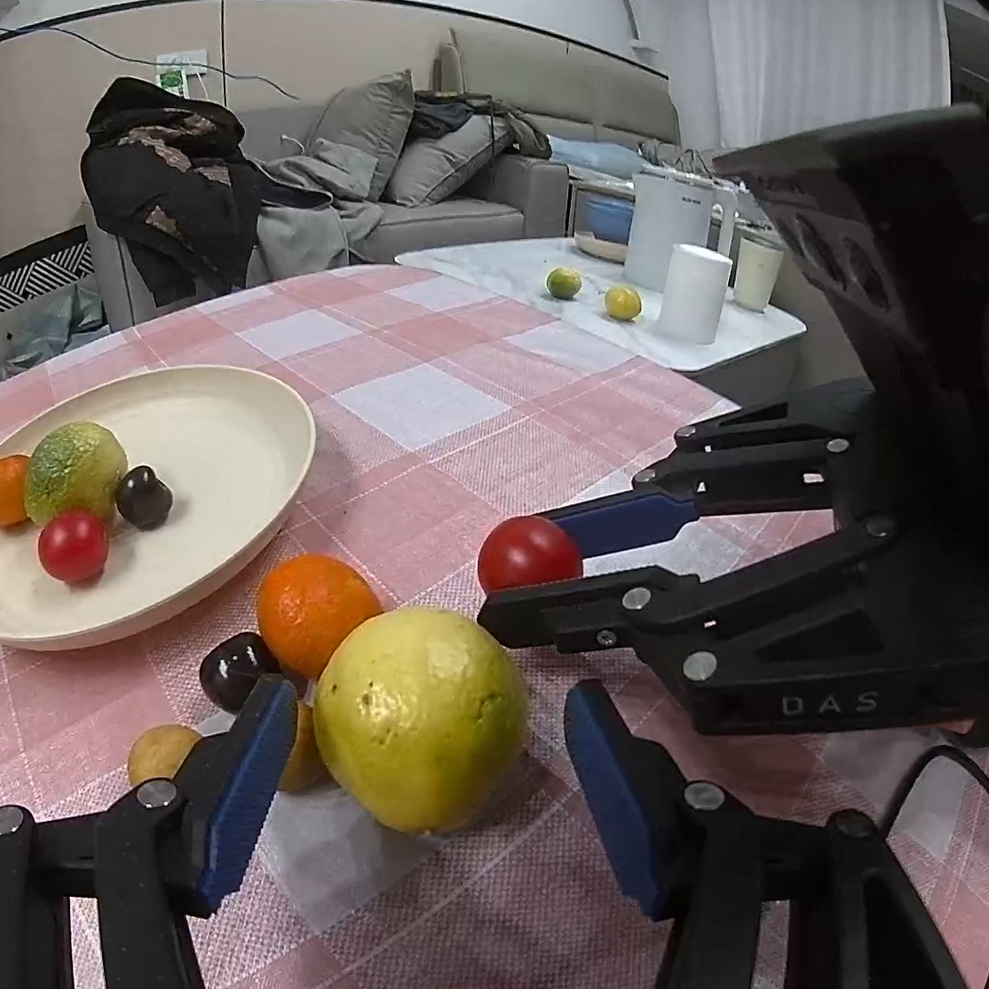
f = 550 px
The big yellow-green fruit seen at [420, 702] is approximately 5.6cm in width.
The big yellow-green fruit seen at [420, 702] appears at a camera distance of 12.8cm.
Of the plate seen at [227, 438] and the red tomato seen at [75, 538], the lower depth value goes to the red tomato.
